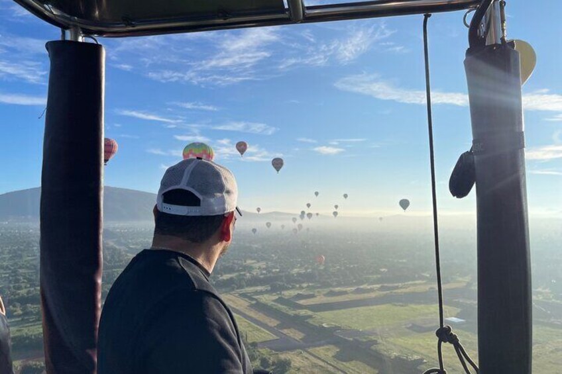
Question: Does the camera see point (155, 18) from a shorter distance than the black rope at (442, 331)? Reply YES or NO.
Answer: NO

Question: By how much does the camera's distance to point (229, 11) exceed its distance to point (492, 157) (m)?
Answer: 0.62 metres

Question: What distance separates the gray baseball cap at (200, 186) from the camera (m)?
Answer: 1.80 metres

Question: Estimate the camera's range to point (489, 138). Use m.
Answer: 1.72 metres

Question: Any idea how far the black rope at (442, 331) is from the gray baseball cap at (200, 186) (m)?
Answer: 0.75 metres

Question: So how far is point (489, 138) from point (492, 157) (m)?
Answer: 0.05 metres

